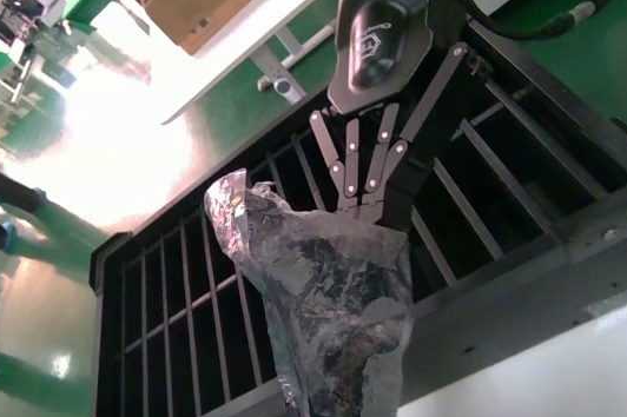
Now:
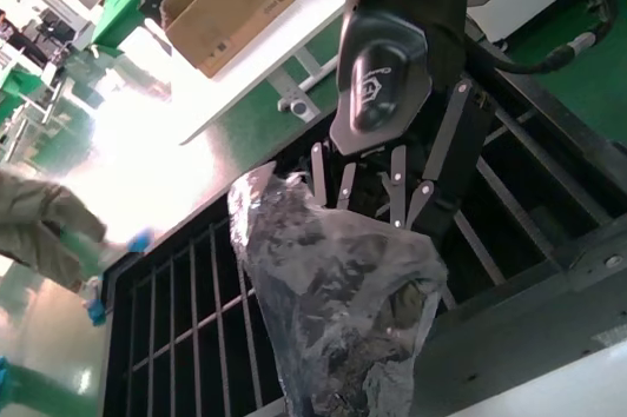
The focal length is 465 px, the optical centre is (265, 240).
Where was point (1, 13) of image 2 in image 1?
out of view
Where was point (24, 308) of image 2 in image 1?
out of view
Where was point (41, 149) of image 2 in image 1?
[11, 129]
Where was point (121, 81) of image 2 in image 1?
[94, 60]
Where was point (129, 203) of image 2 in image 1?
[105, 185]
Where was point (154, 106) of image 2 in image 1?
[131, 86]
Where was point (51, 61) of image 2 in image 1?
[18, 38]
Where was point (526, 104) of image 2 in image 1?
[520, 79]
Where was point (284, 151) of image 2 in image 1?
[276, 129]
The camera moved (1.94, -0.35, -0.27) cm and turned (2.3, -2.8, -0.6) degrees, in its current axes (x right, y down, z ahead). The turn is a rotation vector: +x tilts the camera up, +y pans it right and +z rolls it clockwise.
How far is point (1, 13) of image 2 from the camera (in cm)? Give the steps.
In image 1: out of view, so can't triangulate
Depth by eye ≈ 603.1 cm
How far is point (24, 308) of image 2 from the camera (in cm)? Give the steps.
In image 1: out of view, so can't triangulate
Depth by eye ≈ 322.9 cm
